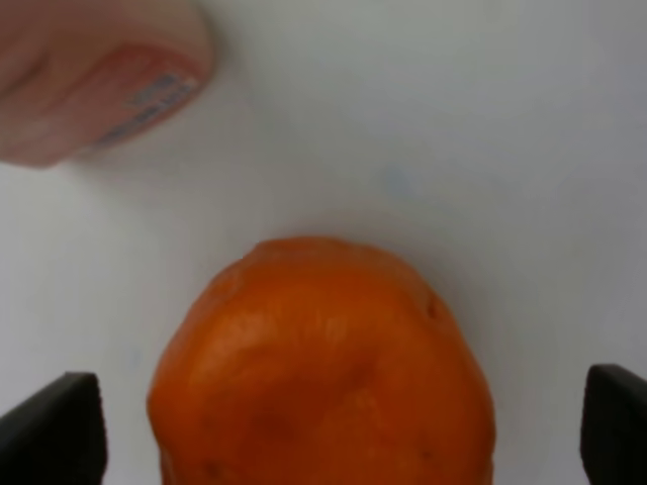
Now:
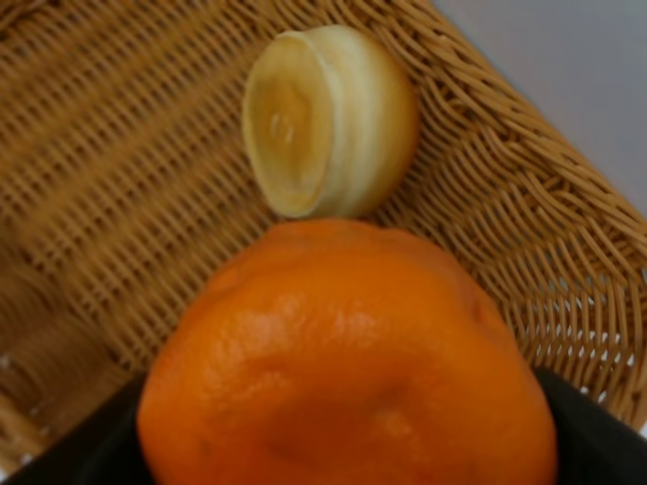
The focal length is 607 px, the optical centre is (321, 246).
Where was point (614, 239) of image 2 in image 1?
out of view
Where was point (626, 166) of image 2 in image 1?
out of view
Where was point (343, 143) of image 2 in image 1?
out of view
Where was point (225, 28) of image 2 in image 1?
out of view
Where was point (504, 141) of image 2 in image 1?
out of view
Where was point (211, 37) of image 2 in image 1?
out of view
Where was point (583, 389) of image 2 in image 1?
on the gripper
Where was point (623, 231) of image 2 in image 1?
out of view
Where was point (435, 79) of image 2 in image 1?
out of view
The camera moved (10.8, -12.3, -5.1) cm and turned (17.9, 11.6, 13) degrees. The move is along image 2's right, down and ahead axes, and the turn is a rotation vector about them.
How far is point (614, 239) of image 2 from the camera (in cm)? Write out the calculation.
Match in image 1: out of view, so can't triangulate
Depth by eye: about 22.5 cm
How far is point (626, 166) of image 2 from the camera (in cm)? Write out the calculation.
Match in image 1: out of view, so can't triangulate
Depth by eye: about 31.0 cm
